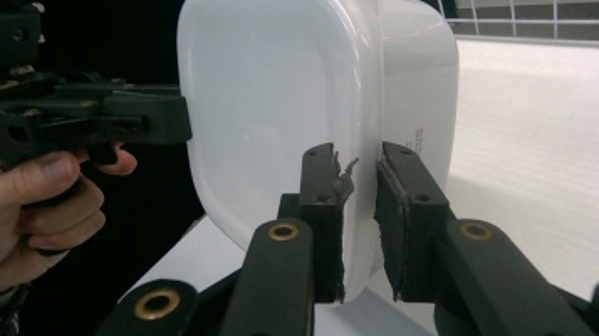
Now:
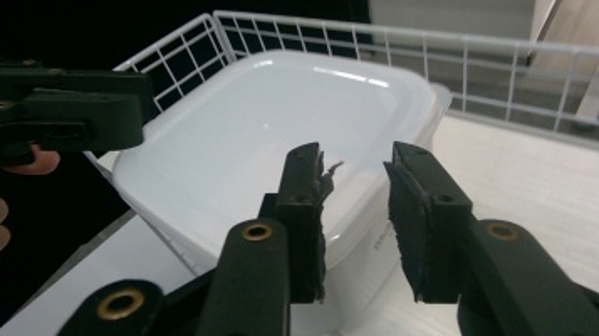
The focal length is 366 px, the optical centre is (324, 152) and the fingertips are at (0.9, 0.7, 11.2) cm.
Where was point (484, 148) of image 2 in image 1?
[578, 70]
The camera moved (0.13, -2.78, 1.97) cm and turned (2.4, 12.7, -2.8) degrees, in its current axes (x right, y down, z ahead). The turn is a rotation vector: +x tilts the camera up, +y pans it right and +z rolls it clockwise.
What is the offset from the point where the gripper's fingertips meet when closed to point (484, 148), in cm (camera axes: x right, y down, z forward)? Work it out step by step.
Same point in image 1: (578, 70)
Lens distortion: small
Without the rotation = (578, 70) rotated by (-2.4, -12.7, 2.8) degrees = (474, 104)
Disparity in y = 104 - 148 = -44 px
Pixels from centre = 104 - 152 = -48 px
Depth = (focal length × move down - pixels from centre × move ahead) / disparity = (366 × (-2.78) - (-48) × 1.97) / (-44) = (-1017.48 - (-94.56)) / (-44) = -922.92 / (-44) = 21.0 cm
Right of the camera = (x - centre x) × depth / focal length = (484 - 324) × 21.0 / 366 = 9.2 cm
Down from the camera = (y - centre y) × depth / focal length = (148 - 152) × 21.0 / 366 = -0.2 cm
From the fingertips = (right, down, depth) - fingertips = (9.2, -0.2, 21.0) - (0.9, 0.7, 11.2) = (8.3, -0.9, 9.8) cm
Is that point where the fingertips would close? no
